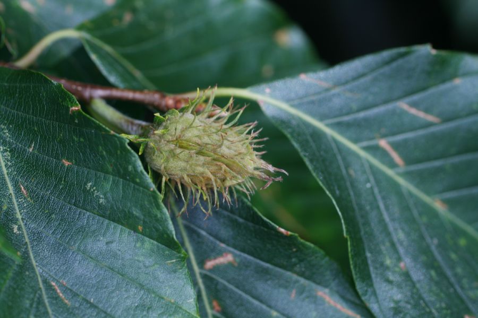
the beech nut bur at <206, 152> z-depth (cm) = 12
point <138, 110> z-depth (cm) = 15
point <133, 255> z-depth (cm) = 12
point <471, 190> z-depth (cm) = 16
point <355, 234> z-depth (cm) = 14
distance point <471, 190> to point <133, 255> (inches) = 3
